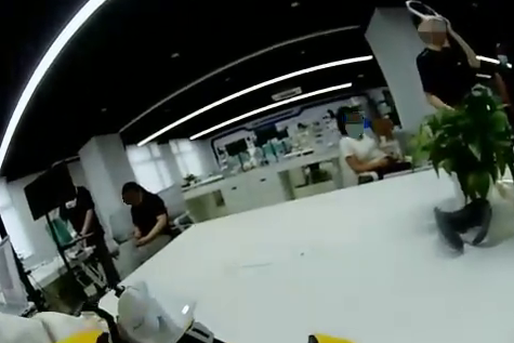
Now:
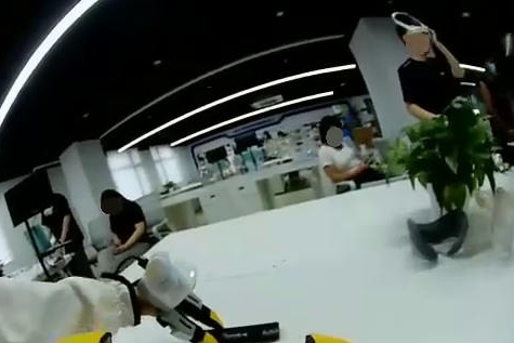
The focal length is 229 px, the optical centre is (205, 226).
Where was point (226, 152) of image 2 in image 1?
[247, 144]
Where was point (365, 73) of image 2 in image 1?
[382, 64]
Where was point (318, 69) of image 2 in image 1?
[336, 61]
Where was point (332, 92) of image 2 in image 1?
[350, 84]
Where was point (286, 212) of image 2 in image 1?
[307, 203]
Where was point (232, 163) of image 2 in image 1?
[252, 156]
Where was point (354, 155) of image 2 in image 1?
[375, 146]
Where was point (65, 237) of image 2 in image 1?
[86, 230]
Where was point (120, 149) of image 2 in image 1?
[139, 143]
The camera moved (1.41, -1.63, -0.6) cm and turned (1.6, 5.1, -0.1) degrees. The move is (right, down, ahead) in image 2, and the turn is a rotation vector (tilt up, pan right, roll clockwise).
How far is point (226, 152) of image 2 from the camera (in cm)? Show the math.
Same point in image 1: (247, 144)
Lens distortion: too large to triangulate
Depth: about 435.6 cm
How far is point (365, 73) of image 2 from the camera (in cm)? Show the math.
Same point in image 1: (382, 64)
Lens distortion: too large to triangulate
Depth: about 196.1 cm
